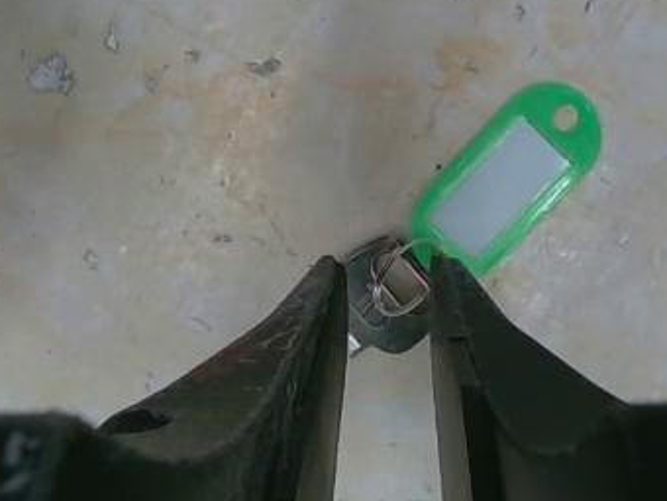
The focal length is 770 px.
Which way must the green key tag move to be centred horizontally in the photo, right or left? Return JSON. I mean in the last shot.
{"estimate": "left"}
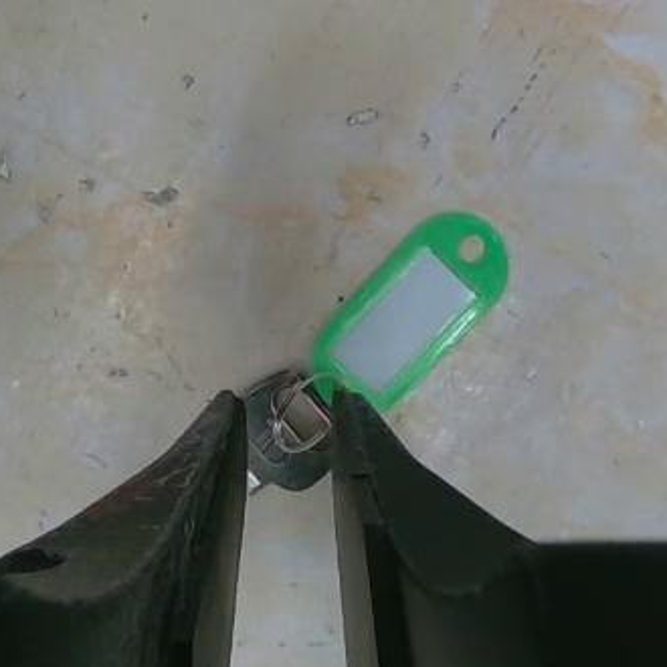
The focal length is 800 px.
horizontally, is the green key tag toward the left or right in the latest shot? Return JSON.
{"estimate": "right"}
